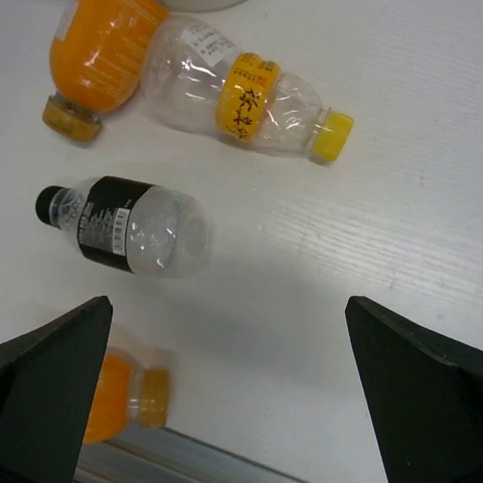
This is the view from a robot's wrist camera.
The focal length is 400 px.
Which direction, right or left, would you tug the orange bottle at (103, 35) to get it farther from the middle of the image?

left

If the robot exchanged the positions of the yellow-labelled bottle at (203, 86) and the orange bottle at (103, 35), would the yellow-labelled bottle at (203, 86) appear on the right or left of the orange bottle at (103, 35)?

left

